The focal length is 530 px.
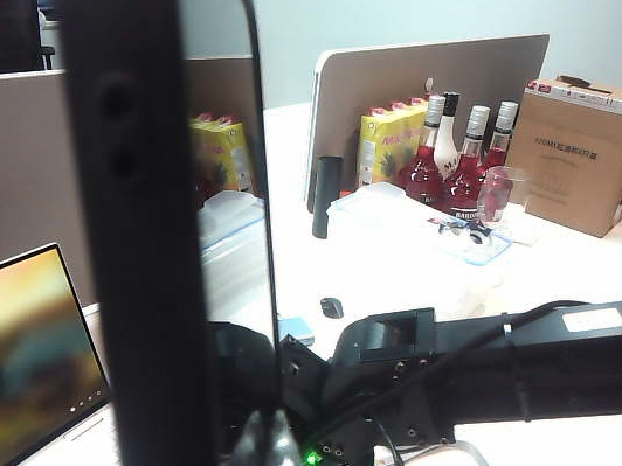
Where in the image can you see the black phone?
(161, 238)

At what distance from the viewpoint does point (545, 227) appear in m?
1.22

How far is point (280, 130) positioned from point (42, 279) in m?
1.23

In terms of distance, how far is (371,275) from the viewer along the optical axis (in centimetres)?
90.3

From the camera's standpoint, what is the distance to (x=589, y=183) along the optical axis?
1175 mm

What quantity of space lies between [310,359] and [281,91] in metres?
2.69

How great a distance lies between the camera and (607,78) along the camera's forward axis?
73.56 inches

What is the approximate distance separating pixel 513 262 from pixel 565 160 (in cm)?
31.2

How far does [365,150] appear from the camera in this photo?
1068mm

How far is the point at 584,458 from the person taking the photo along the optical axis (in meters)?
0.62

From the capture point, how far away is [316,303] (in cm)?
84.5

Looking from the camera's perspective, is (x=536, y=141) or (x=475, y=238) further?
(x=536, y=141)

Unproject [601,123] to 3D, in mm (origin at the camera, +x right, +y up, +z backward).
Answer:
(603, 229, -1121)

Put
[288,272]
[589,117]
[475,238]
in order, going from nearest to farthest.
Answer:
[475,238] → [288,272] → [589,117]

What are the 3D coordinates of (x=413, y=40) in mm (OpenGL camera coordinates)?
(439, 830, -2294)

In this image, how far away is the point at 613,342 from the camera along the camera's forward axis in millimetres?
240

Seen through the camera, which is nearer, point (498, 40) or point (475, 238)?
point (475, 238)

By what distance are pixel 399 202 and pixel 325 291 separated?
0.20 metres
